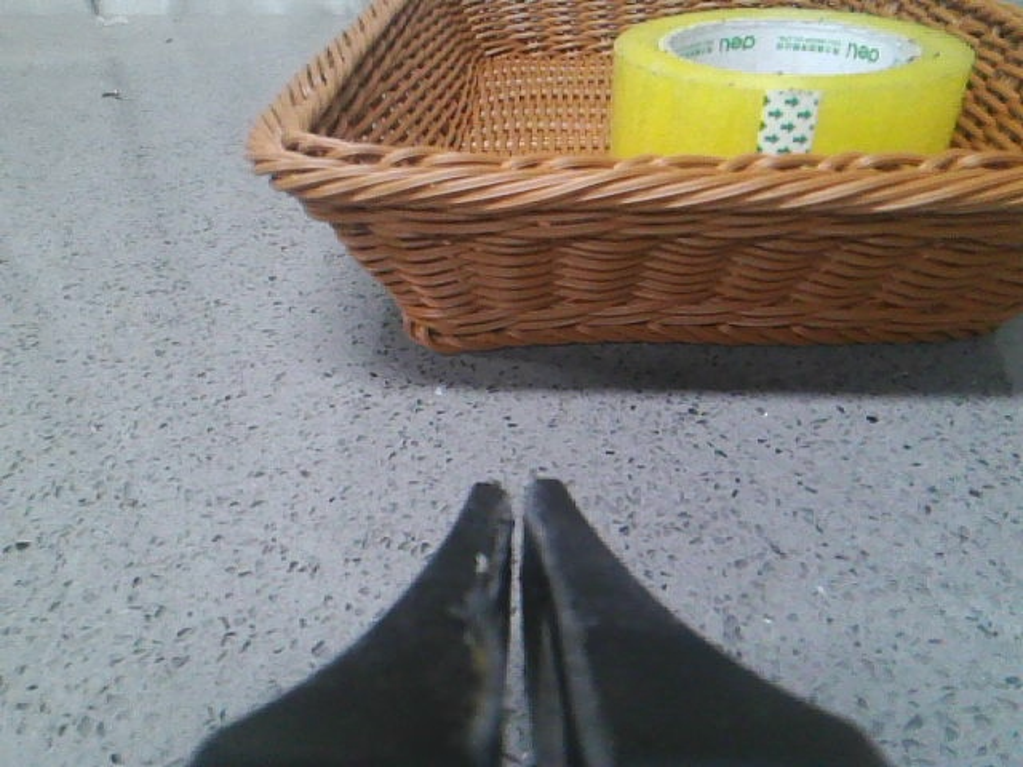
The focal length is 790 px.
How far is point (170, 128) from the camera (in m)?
0.40
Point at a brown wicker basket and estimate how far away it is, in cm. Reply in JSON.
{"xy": [481, 178], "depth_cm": 17.0}
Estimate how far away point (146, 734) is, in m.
0.14
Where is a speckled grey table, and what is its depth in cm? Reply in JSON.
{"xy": [178, 401], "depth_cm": 21.7}
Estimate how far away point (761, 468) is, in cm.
19.0
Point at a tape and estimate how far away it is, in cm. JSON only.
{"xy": [792, 83], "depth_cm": 21.9}
